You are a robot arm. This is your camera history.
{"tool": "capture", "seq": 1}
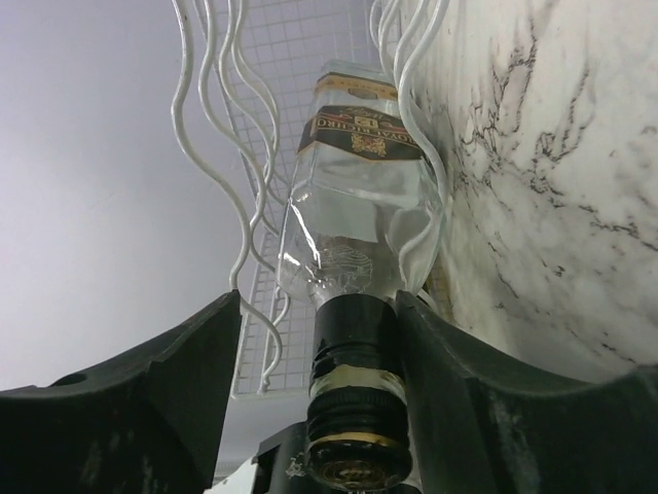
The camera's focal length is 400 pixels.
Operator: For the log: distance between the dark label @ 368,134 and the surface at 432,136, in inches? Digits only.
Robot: 1.9
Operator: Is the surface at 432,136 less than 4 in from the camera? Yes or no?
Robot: No
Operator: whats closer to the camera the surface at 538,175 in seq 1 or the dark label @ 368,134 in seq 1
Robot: surface at 538,175 in seq 1
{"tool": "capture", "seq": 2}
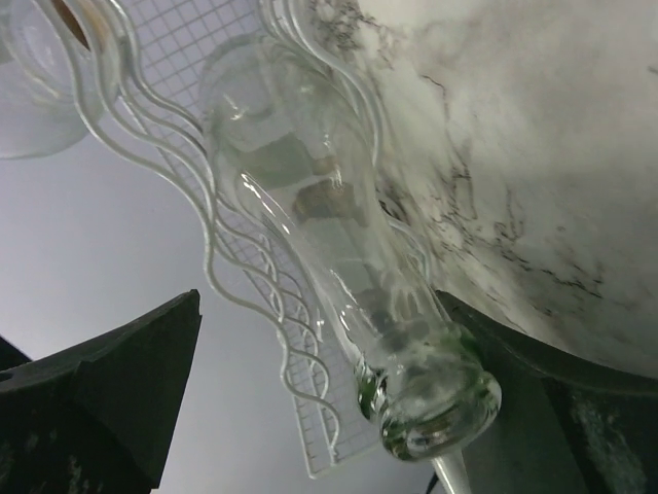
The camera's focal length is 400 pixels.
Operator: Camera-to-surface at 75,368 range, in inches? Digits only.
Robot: 3.2
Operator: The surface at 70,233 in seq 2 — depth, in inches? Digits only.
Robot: 22.0
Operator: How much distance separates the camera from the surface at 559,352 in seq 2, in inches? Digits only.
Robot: 3.5
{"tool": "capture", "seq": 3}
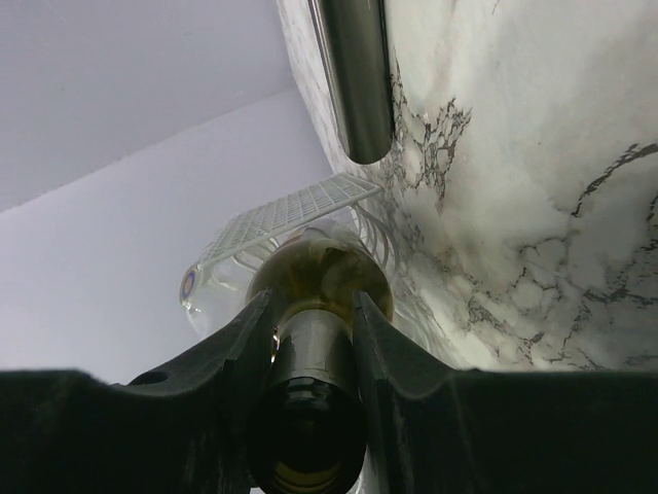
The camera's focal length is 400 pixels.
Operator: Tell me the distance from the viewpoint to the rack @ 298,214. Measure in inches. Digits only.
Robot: 13.0
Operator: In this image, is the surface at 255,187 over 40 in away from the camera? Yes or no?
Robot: No
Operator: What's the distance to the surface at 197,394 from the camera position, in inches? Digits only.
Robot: 2.5
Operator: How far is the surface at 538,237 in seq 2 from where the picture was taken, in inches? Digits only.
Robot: 4.2
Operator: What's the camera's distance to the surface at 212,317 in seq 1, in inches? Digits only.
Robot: 4.6
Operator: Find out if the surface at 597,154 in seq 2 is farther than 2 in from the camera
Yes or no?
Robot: Yes
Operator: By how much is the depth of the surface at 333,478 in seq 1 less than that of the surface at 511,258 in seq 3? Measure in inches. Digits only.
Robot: 0.9
